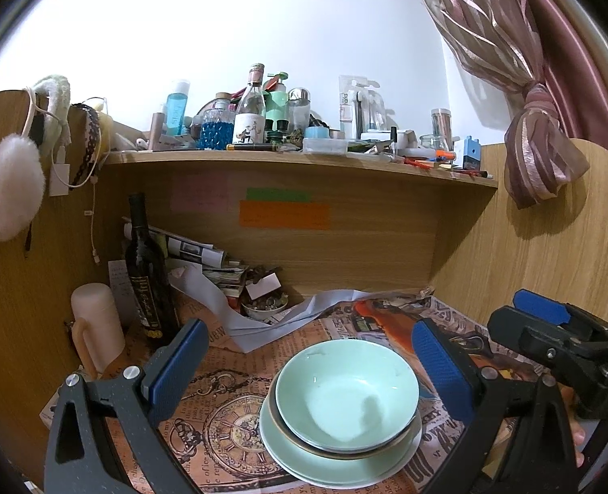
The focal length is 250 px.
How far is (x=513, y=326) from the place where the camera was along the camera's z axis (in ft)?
0.262

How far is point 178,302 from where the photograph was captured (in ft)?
1.346

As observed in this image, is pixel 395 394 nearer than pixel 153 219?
Yes

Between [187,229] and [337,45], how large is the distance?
62.1cm

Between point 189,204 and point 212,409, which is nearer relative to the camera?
point 212,409

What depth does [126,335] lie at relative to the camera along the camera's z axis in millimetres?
344

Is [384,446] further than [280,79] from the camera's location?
No

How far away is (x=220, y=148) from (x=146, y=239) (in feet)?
0.622

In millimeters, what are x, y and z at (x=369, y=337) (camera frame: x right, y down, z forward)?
(137, 192, 482)

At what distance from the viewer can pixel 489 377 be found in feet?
0.185

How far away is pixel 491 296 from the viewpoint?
0.407 metres

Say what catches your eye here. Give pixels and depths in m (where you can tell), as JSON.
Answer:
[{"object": "cream mug", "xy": [97, 323]}, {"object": "newspaper-covered desk", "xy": [214, 415], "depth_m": 0.256}, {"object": "green plate", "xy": [311, 463]}, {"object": "small bowl", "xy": [265, 307], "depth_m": 0.515}, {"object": "dark wine bottle", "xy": [146, 274], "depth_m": 0.331}]

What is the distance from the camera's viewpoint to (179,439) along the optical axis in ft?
0.655

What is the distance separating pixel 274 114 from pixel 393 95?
0.347m

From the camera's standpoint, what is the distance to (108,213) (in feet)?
1.194

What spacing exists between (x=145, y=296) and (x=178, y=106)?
358mm

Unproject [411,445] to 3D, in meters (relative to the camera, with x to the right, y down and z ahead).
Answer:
(0.120, 0.224, 0.191)

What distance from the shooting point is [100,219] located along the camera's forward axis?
0.334 metres
